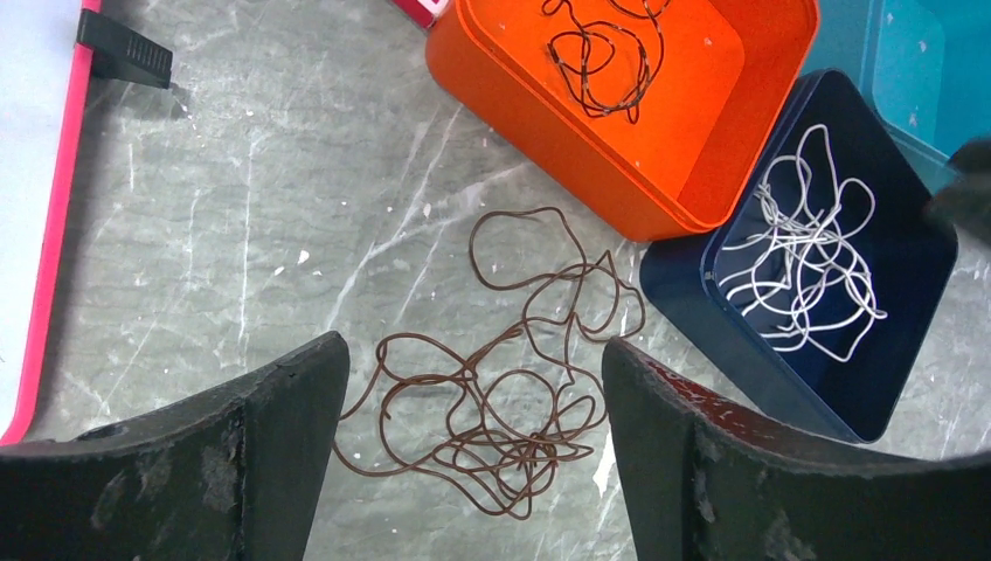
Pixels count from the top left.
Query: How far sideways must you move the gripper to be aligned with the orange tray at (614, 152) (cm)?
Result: Right by 6.4 centimeters.
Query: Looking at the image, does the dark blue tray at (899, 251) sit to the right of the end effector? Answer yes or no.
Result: Yes.
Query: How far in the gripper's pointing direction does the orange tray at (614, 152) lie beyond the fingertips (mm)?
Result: Around 127 millimeters.
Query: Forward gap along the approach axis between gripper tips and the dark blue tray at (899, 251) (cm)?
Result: Around 18.3 centimeters.
